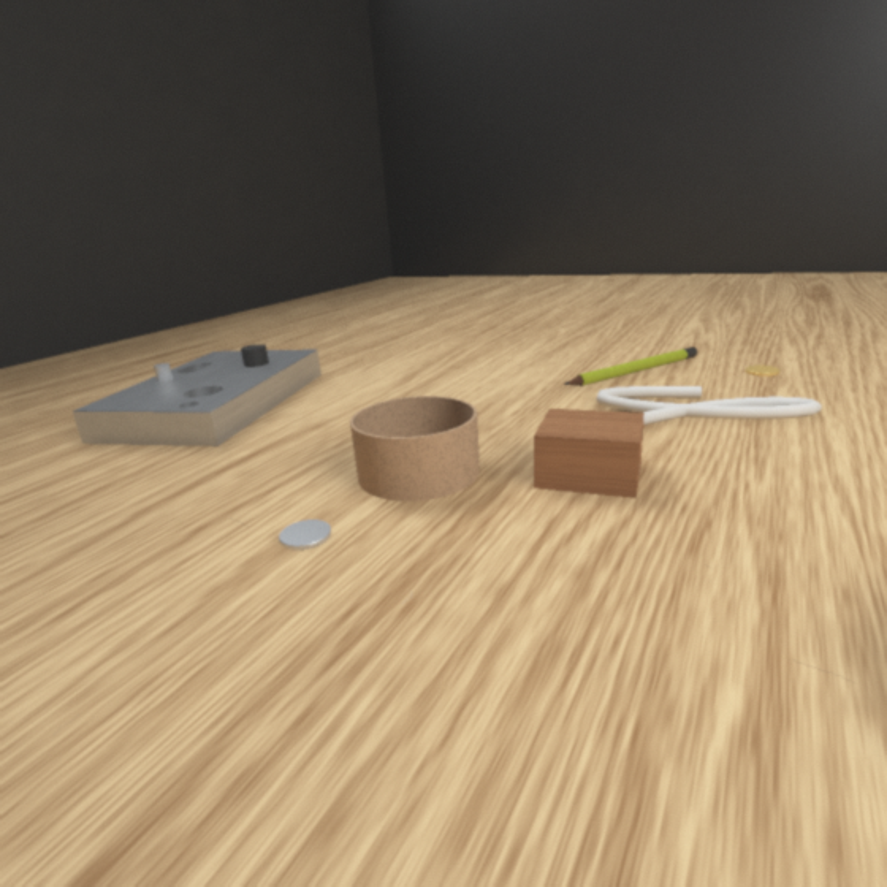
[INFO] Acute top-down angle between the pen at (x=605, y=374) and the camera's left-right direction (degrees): 30
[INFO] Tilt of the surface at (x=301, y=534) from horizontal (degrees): 0
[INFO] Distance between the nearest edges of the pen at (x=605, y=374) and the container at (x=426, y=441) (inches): 4.2
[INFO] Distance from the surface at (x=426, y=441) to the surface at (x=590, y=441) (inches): 2.4
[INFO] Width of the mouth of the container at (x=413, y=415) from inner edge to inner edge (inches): 2.0
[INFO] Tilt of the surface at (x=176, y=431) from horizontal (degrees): 90
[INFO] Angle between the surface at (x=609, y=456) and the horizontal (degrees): 90
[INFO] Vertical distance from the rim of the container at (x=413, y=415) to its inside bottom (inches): 0.8
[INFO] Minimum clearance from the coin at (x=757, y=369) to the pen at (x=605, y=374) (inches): 1.5
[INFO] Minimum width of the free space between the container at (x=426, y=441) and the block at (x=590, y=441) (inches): 1.0
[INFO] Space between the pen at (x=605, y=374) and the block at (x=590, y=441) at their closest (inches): 3.9
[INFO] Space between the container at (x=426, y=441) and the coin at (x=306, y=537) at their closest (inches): 1.1
